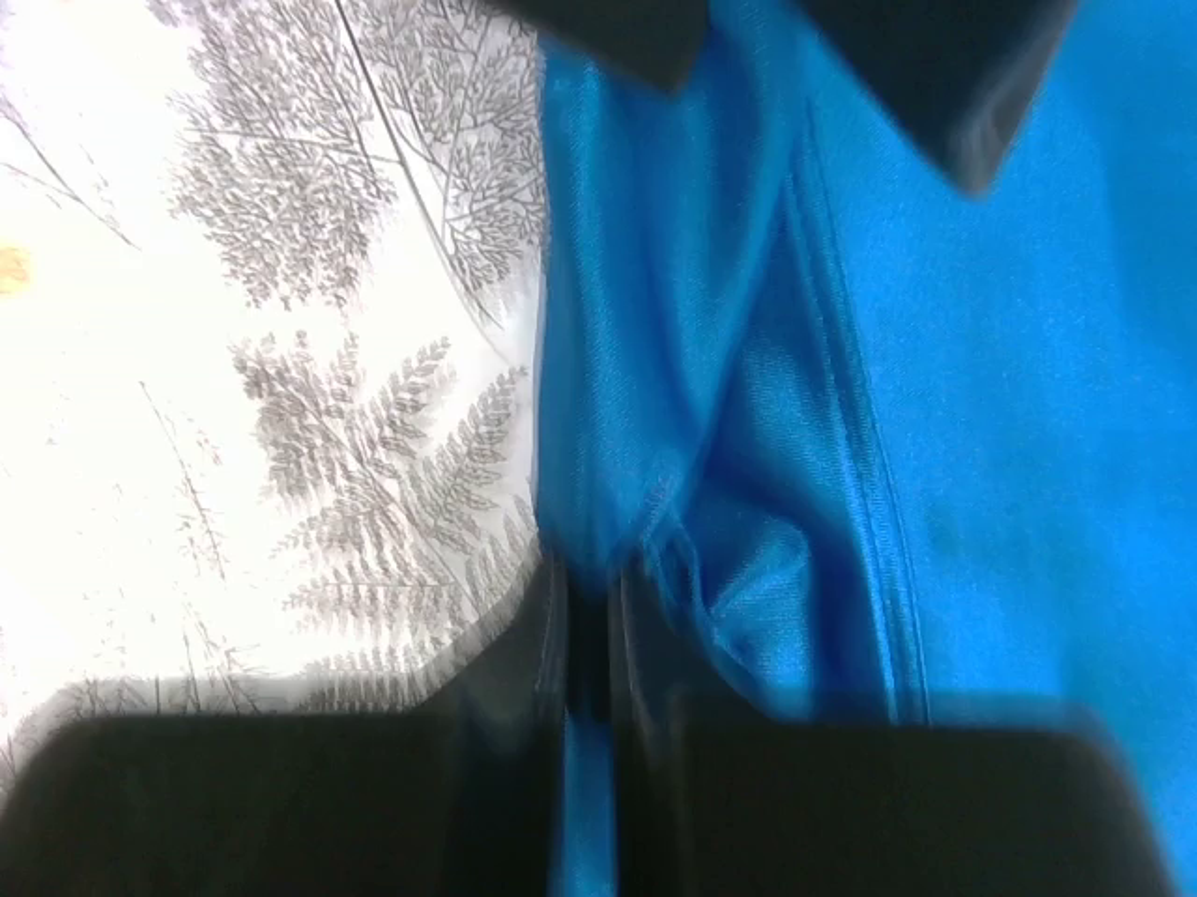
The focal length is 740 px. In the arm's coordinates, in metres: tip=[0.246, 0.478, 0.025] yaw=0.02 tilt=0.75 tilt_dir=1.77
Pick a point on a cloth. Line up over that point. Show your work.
Cloth: pixel (879, 412)
Going straight down, the gripper lands at: (599, 541)
Error right in the picture ≈ 0.056 m
Error up in the picture ≈ 0.029 m
Picture right, in the arm's axes = (cos(yaw), sin(yaw)) = (cos(0.02), sin(0.02)) = (1.000, 0.020)
Picture up, in the arm's axes = (-sin(yaw), cos(yaw)) = (-0.020, 1.000)
Move = error right · picture right + error up · picture up = 0.056 · (1.000, 0.020) + 0.029 · (-0.020, 1.000) = (0.055, 0.030) m
Goal = tip + move = (0.246, 0.478) + (0.055, 0.030) = (0.301, 0.508) m
Length of the move = √(0.055² + 0.030²) = 0.063 m
Lined up to begin with (within 0.02 m)? 0.063 ≥ 0.02, so no
